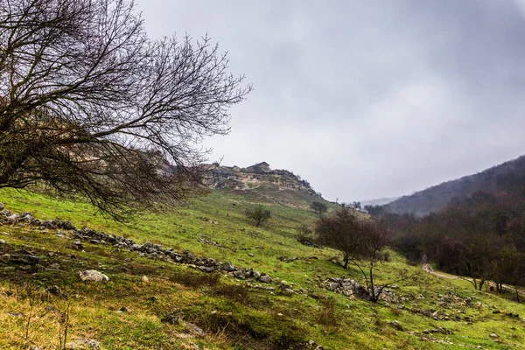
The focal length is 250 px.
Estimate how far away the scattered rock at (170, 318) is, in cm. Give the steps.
Endpoints: (160, 319), (180, 319)
Physical span ≈ 38.1 cm
Apparent span = 180 - 160 = 20 px
Distance = focal length · physical span / apparent span = 250 · 38.1 / 20 = 476.2 cm
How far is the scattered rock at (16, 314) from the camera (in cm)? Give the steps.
Endpoints: (7, 314), (24, 315)
Physical span ≈ 23.0 cm
Apparent span = √((24 - 7)² + (315 - 314)²) = 17 px
Distance = focal length · physical span / apparent span = 250 · 23.0 / 17 = 338.2 cm
